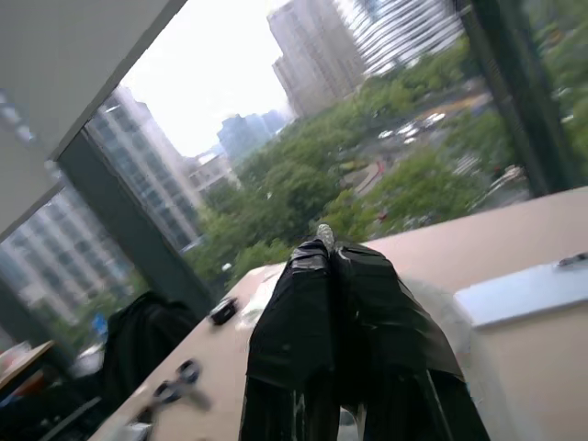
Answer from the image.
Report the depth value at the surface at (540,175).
Around 103.9 centimetres

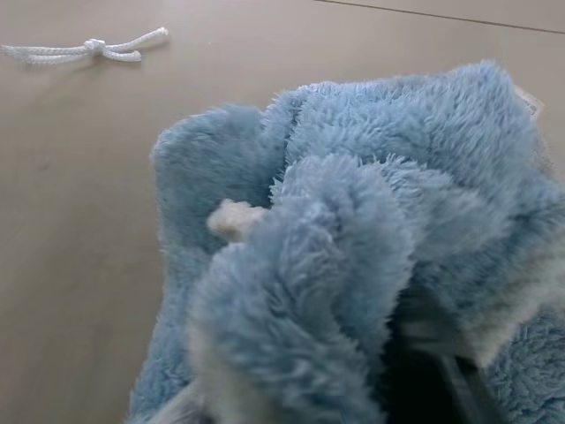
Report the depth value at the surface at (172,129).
Around 10.4 centimetres

